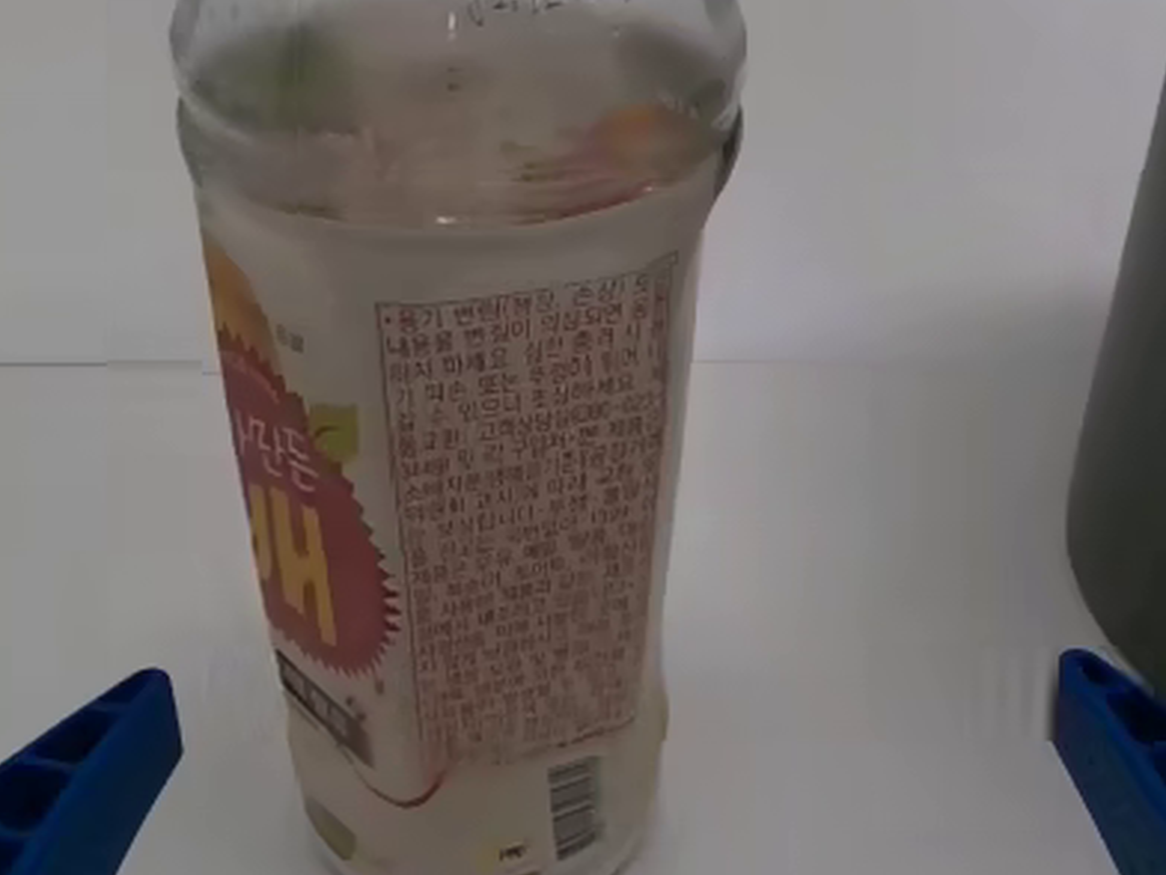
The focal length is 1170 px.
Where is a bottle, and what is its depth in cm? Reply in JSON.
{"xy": [459, 93], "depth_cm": 11.5}
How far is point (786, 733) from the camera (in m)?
0.242
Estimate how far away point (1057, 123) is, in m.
0.485
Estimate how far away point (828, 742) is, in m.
0.241
